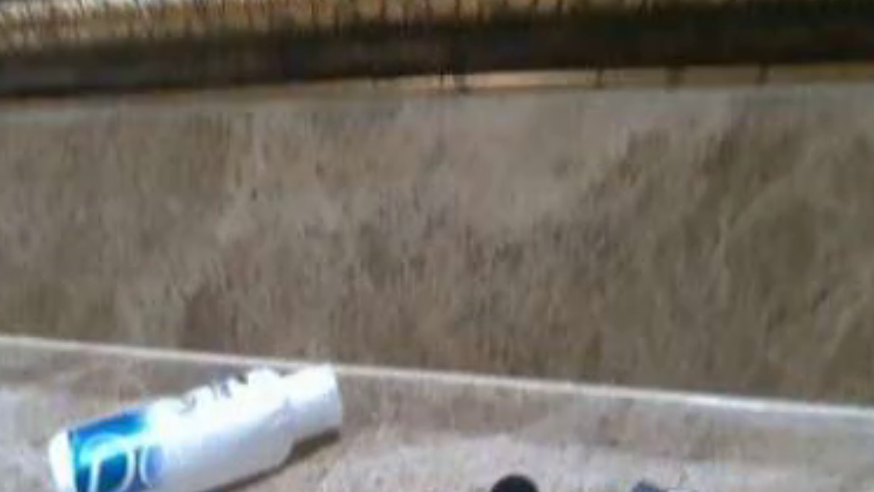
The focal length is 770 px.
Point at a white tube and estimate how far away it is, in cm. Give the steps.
Location: (127, 465)
Endpoints: (57, 490), (336, 388)
Span in pixels = sqrt((336 - 57)^2 + (490 - 388)^2) = 297 px
True span ≈ 13.6 cm
Depth = focal length * true span / span in pixels = 770 * 13.6 / 297 = 35.3 cm
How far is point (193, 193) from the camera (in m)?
0.464
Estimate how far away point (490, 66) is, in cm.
38.9
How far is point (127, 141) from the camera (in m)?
0.472
